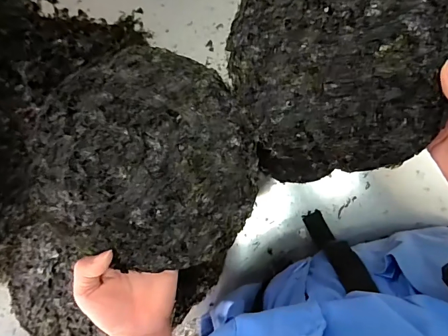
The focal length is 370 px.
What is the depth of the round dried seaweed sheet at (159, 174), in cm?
33.0
